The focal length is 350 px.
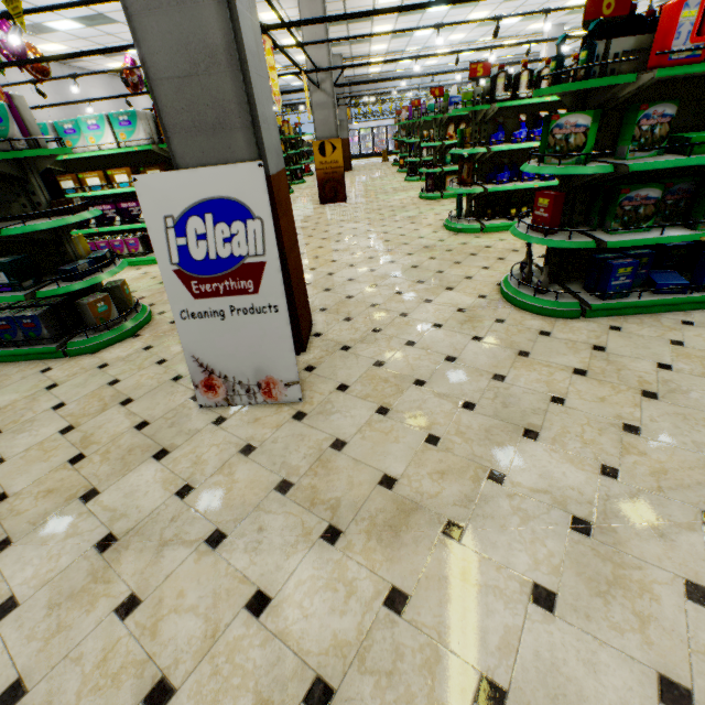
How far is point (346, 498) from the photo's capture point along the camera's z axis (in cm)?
202

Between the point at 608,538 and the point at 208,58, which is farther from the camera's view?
the point at 208,58

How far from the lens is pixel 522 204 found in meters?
6.23

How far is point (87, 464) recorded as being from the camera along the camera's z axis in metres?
2.46

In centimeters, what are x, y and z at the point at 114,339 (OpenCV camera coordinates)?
(-269, -14, 398)

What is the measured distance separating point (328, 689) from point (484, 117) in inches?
288

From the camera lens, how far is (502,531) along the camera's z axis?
1770 mm

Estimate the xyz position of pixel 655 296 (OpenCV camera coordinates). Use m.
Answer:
(2.91, -0.53, 3.38)

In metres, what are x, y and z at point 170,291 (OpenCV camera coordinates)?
(-1.30, -0.44, 2.51)

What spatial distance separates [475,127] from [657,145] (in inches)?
149

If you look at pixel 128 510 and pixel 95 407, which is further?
pixel 95 407

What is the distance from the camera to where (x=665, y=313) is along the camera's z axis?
3.39 meters

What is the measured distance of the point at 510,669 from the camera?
1.33m

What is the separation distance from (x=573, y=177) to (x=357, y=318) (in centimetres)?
244

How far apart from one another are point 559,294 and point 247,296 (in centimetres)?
309

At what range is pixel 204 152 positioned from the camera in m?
2.51

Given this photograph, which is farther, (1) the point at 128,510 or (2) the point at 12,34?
(2) the point at 12,34

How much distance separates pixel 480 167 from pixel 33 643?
7.58 meters

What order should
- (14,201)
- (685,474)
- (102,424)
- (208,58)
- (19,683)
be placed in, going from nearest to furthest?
1. (19,683)
2. (685,474)
3. (208,58)
4. (102,424)
5. (14,201)

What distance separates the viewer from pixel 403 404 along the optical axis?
2650 mm

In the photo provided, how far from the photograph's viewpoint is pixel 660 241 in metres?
3.04

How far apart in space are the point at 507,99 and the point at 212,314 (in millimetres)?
5820

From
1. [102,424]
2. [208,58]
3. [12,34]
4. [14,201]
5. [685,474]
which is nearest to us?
[685,474]
